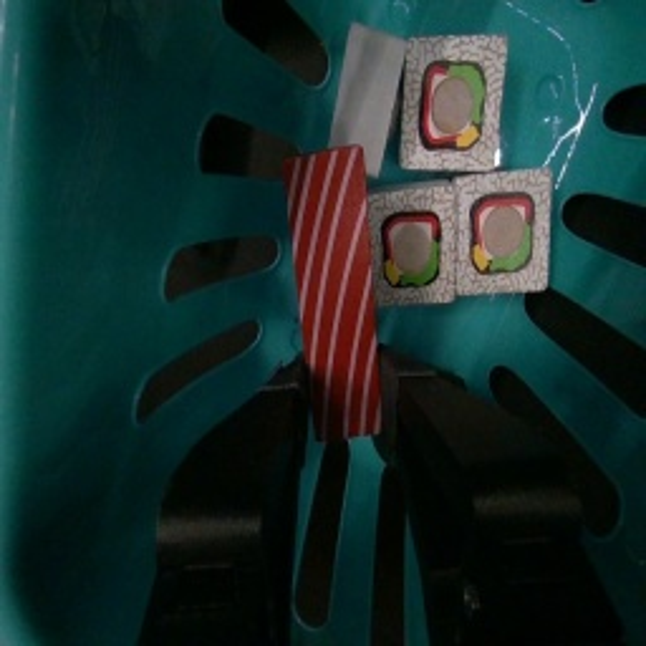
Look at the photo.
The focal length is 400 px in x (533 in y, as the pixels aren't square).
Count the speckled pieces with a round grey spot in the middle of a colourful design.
Three
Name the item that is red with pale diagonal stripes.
A striped toy block, like a salmon slice
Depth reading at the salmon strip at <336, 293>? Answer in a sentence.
The camera is 12.6 cm from the salmon strip at <336, 293>.
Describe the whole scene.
A black gripper reaches into a teal plastic basket with long slots in it. A red block with pale stripes is between its fingers, and a plain pale block and several speckled blocks printed like sushi rolls lie just beyond it. The lighting is rather dim.
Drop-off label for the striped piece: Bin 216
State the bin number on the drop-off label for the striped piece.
The striped piece goes in bin 216.
